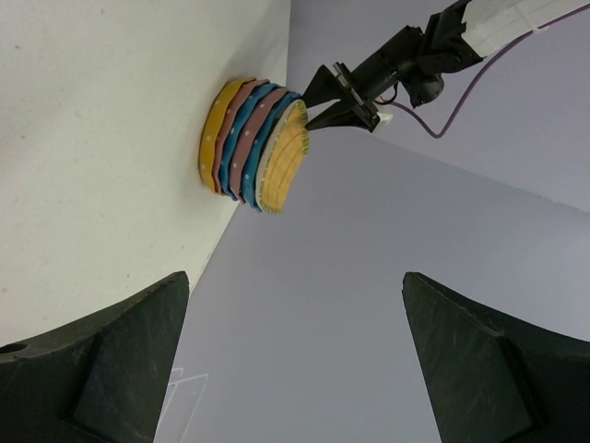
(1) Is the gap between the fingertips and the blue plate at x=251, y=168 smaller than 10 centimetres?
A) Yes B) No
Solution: B
